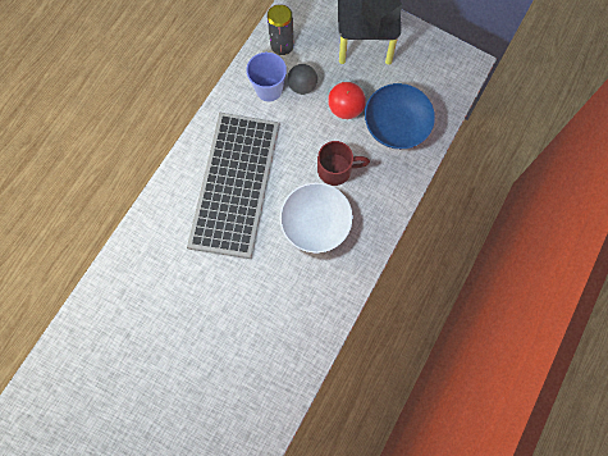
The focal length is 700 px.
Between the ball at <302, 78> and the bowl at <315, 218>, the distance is 0.30 metres.
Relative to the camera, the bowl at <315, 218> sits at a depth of 1.47 metres.
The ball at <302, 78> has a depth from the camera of 1.48 metres.
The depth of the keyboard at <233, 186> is 1.48 metres.
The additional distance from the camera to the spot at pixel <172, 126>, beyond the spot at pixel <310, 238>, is 0.75 metres.
